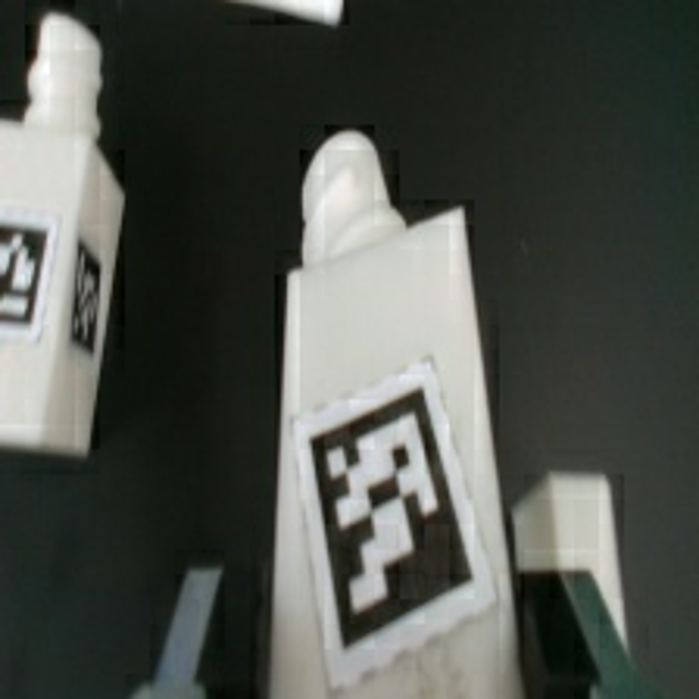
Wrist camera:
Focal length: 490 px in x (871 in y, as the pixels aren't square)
Query: Pixel (95, 151) and pixel (232, 135): which one is nearer to the camera?
Result: I'd say pixel (95, 151).
Query: depth from camera for pixel (332, 82)
Result: 0.228 meters or so.
Query: Which one is deeper in the image, pixel (88, 223) or pixel (653, 79)?
Result: It's pixel (653, 79).
Query: From this vantage point, how far off is pixel (301, 204)?
Result: Roughly 0.210 meters.
Query: what depth is pixel (450, 141) at
Result: Somewhere near 0.228 meters.
